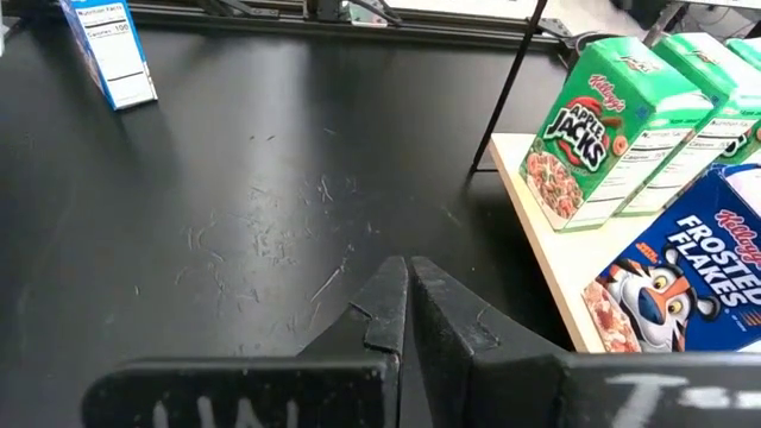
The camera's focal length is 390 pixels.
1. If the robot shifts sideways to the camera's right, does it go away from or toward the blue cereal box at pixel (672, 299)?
toward
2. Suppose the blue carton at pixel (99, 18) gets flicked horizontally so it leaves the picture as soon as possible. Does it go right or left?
left
